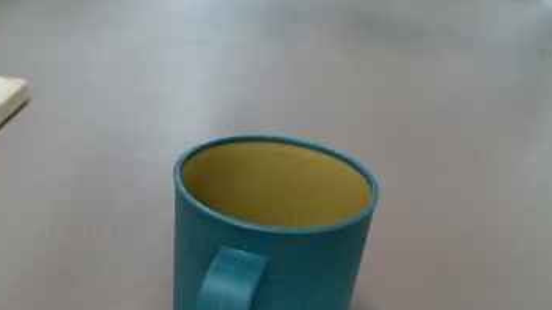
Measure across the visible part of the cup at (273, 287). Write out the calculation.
True size ≈ 7.2 cm
Edges: (173, 287), (353, 287)
Apparent size = 353 - 173 = 180 px
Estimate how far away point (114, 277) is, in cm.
32.9
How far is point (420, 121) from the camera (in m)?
0.58
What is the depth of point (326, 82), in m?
0.66
